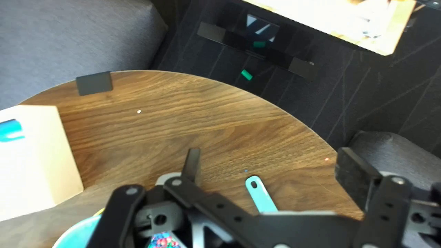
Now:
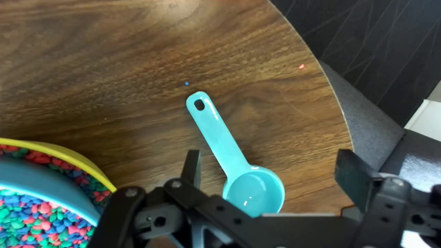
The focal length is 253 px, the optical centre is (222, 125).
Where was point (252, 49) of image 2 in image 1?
[289, 148]
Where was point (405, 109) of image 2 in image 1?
out of view
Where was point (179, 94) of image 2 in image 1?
[241, 177]
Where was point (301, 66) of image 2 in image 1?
[327, 158]
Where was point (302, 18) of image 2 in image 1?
[374, 94]
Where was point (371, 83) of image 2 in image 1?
out of view
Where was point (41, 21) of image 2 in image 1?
[171, 139]
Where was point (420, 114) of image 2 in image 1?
out of view
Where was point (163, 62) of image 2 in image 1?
[232, 158]
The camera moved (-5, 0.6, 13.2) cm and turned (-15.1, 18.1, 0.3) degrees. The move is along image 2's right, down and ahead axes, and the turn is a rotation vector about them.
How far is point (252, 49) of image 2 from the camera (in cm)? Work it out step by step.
In image 1: (289, 148)
Lens distortion: small
Without the rotation = (289, 148) rotated by (15.1, -18.1, -0.3) degrees = (207, 80)
Shift in x = 207 - 252 = -45 px
Pixels from centre = 207 - 222 = -15 px
Depth = (focal length * move right - pixels from centre * move ahead) / shift = (253 * (-5) - (-15) * 13.2) / (-45) = (-1265 - (-198)) / (-45) = -1067 / (-45) = 23.7 cm
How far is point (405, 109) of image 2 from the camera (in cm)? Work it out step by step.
In image 1: out of view, so can't triangulate
Depth by eye ~ 154.1 cm
